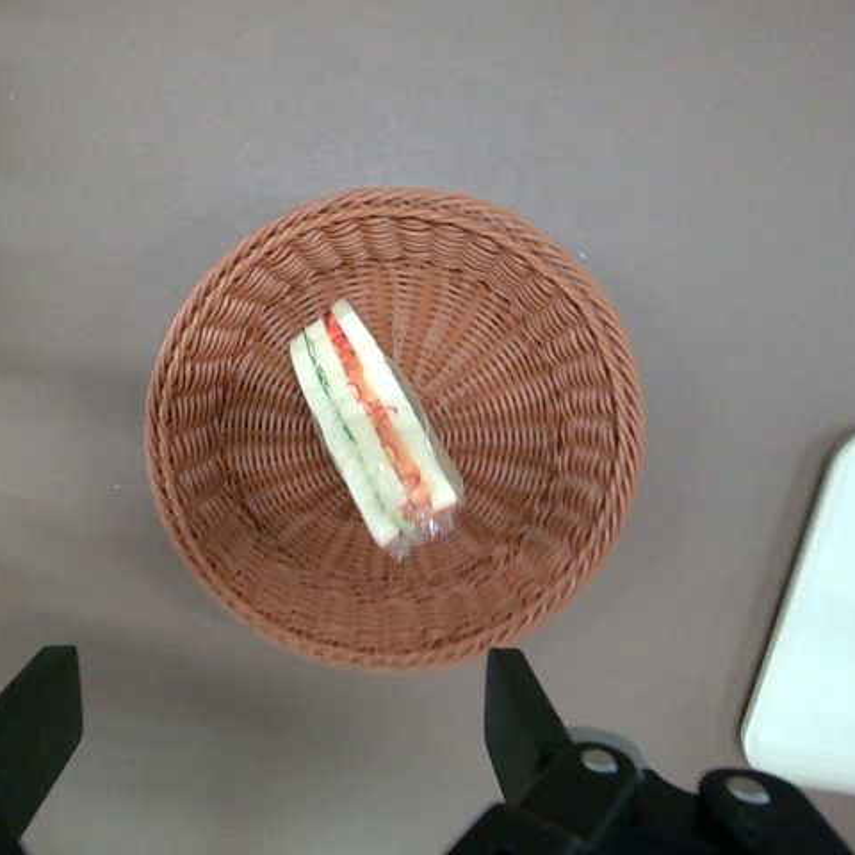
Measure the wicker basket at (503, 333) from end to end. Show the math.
Physical size ≈ 28.9 cm
Opposite edges: (146, 429), (642, 429)
Size in pixels = 642 - 146 = 496 px
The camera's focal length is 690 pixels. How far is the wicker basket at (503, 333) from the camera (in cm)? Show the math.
Distance from the camera = focal length · physical size / size in pixels = 690 · 28.9 / 496 = 40.2 cm
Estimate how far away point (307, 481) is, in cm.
45.5
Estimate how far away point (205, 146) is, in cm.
42.7
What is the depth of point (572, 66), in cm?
41.1
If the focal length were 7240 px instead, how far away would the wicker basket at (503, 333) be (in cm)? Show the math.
Distance from the camera = focal length · physical size / size in pixels = 7240 · 28.9 / 496 = 421.8 cm
